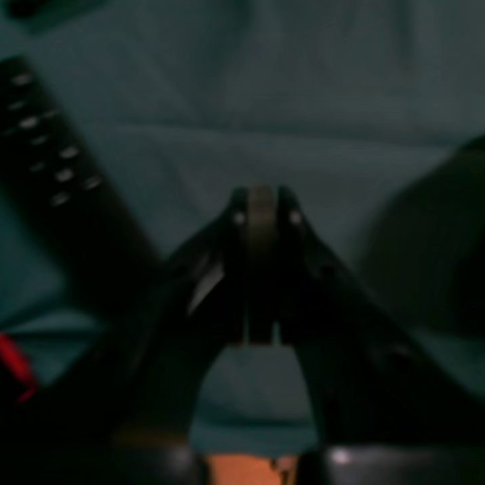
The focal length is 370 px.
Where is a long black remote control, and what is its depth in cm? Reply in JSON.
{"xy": [46, 176], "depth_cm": 19.1}
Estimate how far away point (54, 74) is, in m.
0.212
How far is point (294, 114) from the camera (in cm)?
23.1
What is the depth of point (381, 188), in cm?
23.2
